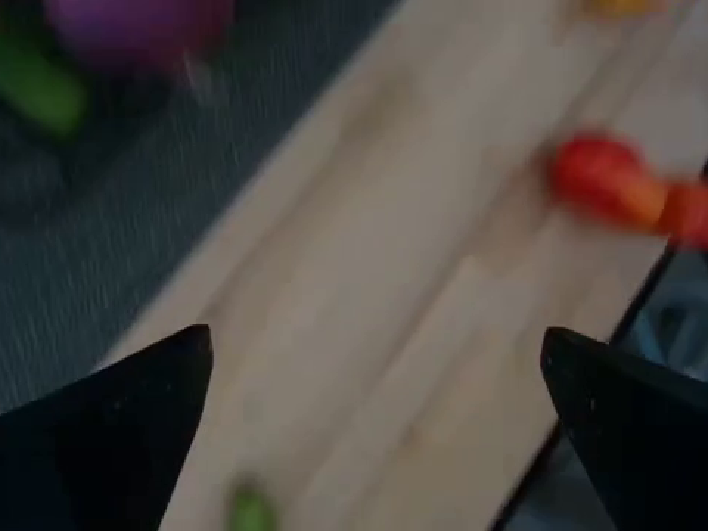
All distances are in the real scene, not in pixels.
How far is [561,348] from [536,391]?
373mm

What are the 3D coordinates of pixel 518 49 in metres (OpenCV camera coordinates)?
(0.127, -0.167, 0.372)

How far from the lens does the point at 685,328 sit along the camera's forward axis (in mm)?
1826

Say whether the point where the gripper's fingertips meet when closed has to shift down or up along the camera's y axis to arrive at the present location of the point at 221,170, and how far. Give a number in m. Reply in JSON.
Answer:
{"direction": "up", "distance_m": 0.077}

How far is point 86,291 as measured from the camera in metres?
0.261

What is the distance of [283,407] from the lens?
0.327m

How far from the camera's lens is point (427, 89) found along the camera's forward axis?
34.1 cm

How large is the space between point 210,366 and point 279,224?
0.206 meters

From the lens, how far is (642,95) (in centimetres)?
44.3

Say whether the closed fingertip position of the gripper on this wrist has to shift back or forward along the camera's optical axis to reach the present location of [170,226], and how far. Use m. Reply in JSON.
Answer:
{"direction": "forward", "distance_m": 0.167}

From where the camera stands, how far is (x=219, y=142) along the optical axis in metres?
0.281

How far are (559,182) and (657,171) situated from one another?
6.57 inches

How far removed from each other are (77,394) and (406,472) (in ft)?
1.178

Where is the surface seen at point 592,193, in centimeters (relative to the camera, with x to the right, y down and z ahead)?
(18.2, -5.5, 37.0)

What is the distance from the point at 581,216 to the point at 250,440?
338mm

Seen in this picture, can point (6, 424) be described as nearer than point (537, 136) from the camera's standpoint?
Yes

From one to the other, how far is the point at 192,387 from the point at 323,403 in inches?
10.17

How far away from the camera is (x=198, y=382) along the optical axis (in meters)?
0.096

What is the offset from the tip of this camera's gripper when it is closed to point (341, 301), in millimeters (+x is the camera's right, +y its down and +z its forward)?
(-16, 5, 225)

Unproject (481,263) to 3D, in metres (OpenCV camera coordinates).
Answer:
(0.102, -0.002, 0.386)

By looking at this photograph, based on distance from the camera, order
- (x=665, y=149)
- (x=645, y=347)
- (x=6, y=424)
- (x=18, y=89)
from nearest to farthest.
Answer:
(x=6, y=424) → (x=18, y=89) → (x=665, y=149) → (x=645, y=347)

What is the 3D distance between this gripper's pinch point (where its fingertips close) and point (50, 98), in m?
0.207

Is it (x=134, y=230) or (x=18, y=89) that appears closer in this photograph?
(x=18, y=89)

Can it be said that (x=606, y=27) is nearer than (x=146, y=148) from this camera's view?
No

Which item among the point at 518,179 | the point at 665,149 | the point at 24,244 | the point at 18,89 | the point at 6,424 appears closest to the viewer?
the point at 6,424

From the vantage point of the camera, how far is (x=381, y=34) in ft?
1.044

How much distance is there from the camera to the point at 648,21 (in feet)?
1.421
